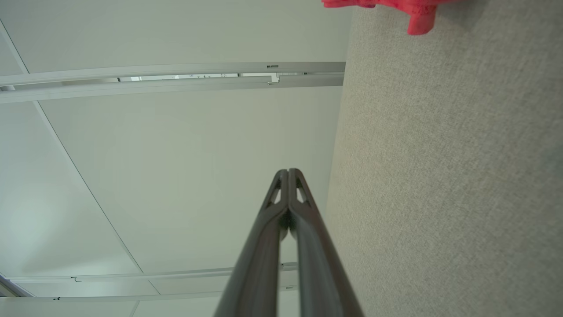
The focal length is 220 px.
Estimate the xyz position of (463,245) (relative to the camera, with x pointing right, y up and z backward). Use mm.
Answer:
(126, -60, -144)

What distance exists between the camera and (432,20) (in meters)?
0.127

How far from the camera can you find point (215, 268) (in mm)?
1104

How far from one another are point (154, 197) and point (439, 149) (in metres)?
0.921

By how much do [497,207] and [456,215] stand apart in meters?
0.031

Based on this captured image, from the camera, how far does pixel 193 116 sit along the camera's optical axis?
2.276ft

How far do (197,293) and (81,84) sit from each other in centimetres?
118.1

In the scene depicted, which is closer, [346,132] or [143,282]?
[346,132]

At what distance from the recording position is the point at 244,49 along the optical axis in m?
0.641

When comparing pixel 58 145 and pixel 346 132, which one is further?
pixel 58 145

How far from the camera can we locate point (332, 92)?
0.712m

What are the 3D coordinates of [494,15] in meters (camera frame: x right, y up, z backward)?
(0.120, 0.080, -0.114)

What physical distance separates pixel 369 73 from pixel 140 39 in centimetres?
62.9

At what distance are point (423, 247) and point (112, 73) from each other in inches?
31.83

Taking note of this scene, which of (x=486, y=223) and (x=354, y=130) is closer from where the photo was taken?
(x=486, y=223)

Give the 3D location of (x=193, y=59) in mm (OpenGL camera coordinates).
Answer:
(-251, 281, -619)

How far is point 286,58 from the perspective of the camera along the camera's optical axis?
667mm

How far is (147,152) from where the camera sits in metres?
0.737

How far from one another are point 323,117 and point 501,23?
2.120ft

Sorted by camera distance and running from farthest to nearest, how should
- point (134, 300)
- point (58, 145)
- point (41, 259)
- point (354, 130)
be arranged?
point (134, 300)
point (41, 259)
point (58, 145)
point (354, 130)

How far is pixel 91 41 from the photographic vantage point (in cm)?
57.1

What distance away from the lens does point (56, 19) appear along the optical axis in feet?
1.768

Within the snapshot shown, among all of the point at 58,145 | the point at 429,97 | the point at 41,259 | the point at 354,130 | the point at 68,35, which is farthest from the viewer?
the point at 41,259
